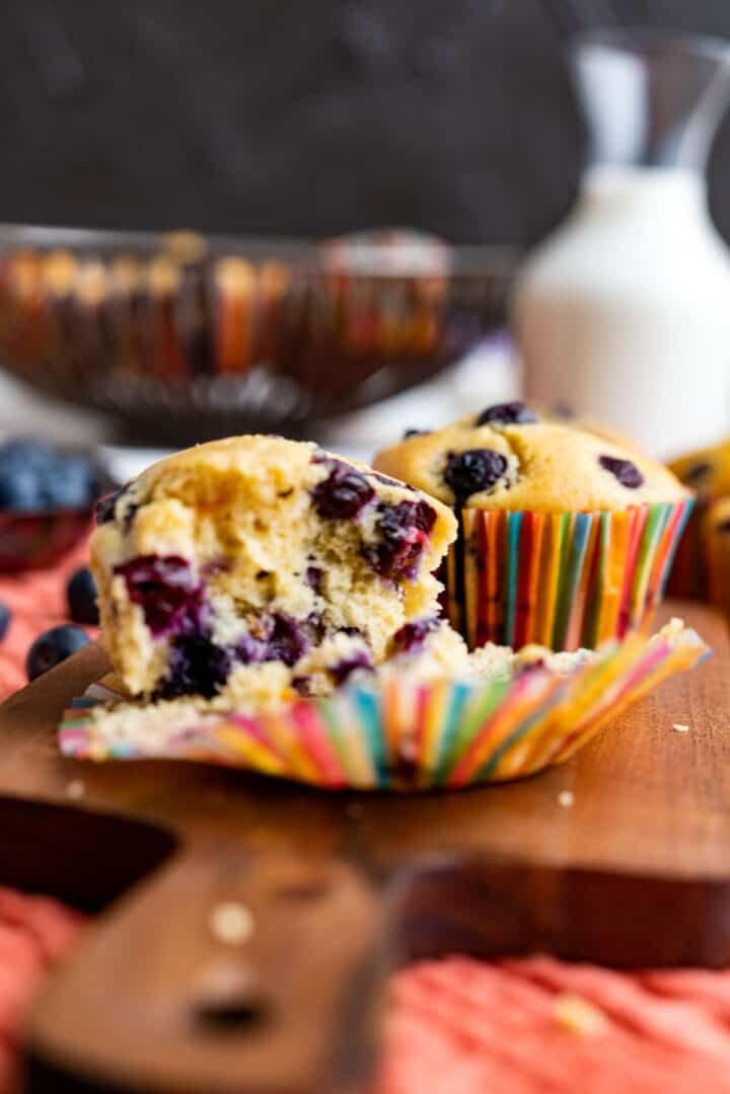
Please report the distance between the lens and the flattened cupcake liner at x=400, y=724. Answer in a sentence. The depth is 34.5 centimeters.
What's the overall length of the flattened cupcake liner at x=400, y=724? Tell me briefly. Somewhere around 11.8 centimeters.
